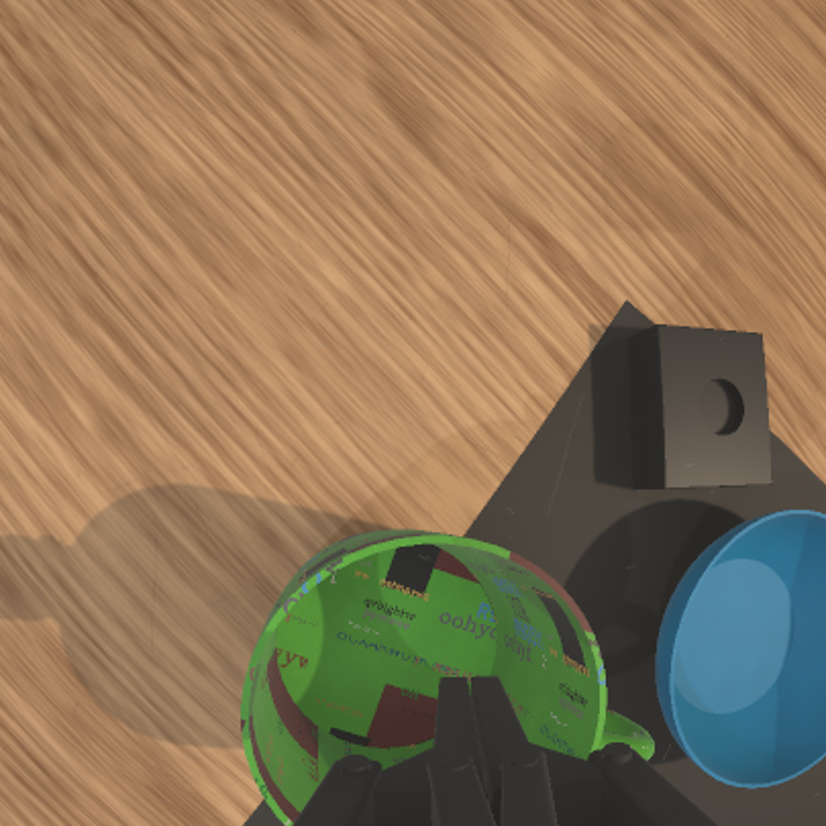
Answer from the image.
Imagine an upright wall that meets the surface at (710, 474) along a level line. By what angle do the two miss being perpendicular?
0 deg
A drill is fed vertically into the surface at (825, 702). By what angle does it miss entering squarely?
67 deg
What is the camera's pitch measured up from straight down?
11 deg
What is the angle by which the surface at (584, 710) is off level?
90 deg
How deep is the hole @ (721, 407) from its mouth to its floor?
0.7 centimetres
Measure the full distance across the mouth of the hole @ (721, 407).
2.5 centimetres
